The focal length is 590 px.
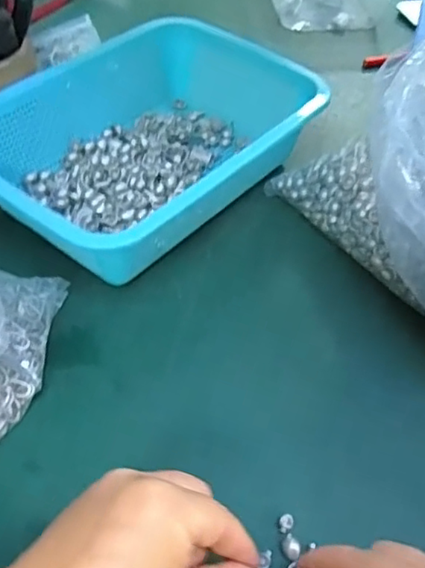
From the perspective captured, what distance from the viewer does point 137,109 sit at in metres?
0.56

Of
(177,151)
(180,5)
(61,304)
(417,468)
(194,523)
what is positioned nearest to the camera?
(194,523)

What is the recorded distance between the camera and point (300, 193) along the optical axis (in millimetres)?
476

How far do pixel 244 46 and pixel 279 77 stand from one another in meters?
0.04

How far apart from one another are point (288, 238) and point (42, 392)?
22.0 centimetres

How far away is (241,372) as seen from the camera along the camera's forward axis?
0.39m

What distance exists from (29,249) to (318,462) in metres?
0.27

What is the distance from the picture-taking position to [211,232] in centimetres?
47.7

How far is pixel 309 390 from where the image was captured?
14.72 inches

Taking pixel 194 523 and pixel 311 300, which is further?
pixel 311 300

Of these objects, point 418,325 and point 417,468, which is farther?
point 418,325

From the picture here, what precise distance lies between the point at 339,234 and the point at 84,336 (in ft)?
0.66

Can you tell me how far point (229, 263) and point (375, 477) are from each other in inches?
7.63

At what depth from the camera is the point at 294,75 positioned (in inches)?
19.53

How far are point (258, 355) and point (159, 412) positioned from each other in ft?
0.25

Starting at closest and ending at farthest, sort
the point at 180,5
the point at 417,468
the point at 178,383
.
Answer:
the point at 417,468, the point at 178,383, the point at 180,5

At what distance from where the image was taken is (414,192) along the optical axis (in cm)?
35.7

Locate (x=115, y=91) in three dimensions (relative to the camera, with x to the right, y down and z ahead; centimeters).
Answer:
(-8.5, -17.0, 53.8)

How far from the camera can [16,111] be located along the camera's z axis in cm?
47.9

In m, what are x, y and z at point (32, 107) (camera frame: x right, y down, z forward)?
(-0.144, -0.141, 0.489)

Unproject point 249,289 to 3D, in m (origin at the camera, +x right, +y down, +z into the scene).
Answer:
(0.028, 0.004, 0.438)

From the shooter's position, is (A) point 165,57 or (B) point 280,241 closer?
(B) point 280,241

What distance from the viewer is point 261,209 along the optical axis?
495 millimetres
